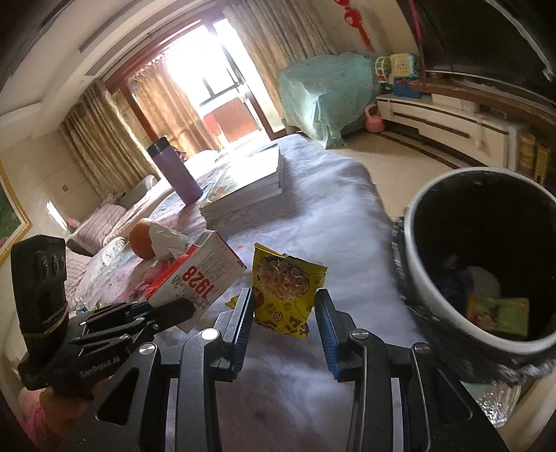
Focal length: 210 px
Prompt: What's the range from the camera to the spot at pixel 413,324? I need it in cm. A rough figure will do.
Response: roughly 11 cm

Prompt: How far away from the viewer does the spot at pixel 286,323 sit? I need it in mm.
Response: roughly 118 mm

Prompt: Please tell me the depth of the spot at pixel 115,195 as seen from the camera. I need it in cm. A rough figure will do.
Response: roughly 198 cm

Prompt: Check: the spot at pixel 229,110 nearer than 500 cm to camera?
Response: yes

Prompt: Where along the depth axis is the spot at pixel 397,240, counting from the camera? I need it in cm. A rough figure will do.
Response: roughly 16 cm

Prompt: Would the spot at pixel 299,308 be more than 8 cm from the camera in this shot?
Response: yes

